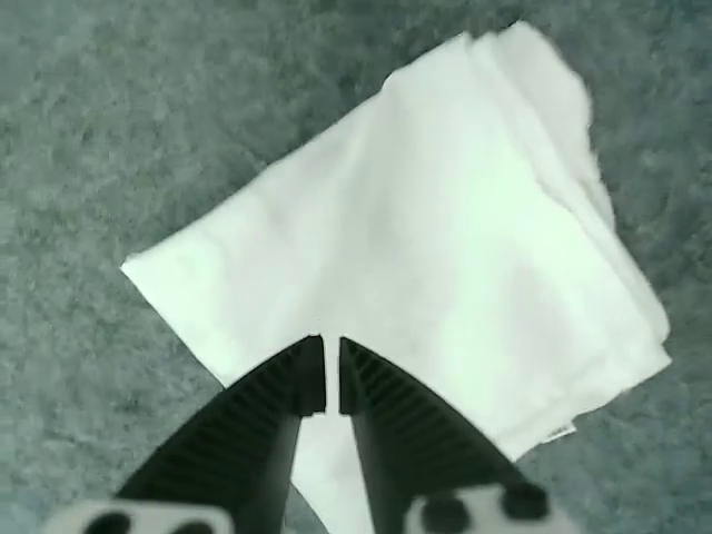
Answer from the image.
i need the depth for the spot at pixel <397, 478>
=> 8.5 cm
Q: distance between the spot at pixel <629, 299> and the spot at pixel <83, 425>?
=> 24.1 cm
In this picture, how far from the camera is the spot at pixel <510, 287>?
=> 21.2 cm
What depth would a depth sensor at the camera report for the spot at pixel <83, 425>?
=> 22.2 cm
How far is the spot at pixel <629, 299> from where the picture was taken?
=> 21.3 cm
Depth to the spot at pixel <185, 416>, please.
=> 22.2 cm
